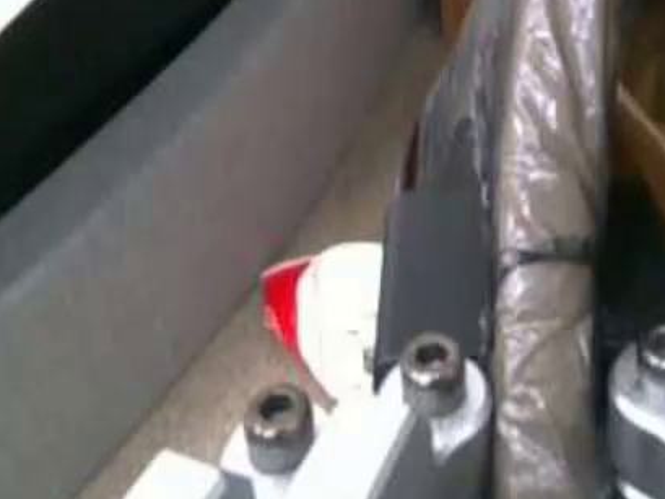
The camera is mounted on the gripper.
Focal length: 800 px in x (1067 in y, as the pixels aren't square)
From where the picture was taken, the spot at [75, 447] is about 66 centimeters away.
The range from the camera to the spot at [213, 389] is 71 centimeters.
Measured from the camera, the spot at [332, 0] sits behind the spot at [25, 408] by 10 centimeters.
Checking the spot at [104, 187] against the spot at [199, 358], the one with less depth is the spot at [104, 187].
